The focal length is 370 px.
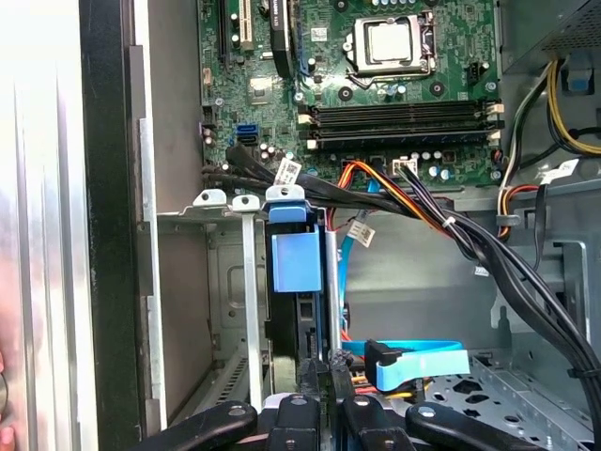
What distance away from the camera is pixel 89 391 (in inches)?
13.10

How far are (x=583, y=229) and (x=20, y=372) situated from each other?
1.493 feet

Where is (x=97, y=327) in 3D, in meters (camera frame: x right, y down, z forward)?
(-0.084, 0.040, 0.152)

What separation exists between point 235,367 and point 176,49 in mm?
236

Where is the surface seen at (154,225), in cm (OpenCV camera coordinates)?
(-6.3, -0.2, 15.8)

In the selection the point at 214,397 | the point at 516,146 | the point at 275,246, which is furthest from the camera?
the point at 516,146

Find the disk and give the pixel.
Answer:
(300, 281)

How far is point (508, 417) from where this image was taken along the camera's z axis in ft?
0.734

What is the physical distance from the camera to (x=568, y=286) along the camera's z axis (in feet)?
0.959

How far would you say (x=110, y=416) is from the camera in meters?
0.152

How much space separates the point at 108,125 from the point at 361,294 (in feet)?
0.776

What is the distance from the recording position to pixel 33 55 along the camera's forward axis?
1.096 feet

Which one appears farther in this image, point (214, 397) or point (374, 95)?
point (374, 95)

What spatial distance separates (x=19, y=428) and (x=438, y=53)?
19.29 inches

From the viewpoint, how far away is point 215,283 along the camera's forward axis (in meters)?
0.321

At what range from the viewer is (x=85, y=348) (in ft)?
1.091

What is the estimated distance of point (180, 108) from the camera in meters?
0.260

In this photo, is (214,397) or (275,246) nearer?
(275,246)

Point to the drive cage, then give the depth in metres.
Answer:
(211,281), 0.321 metres
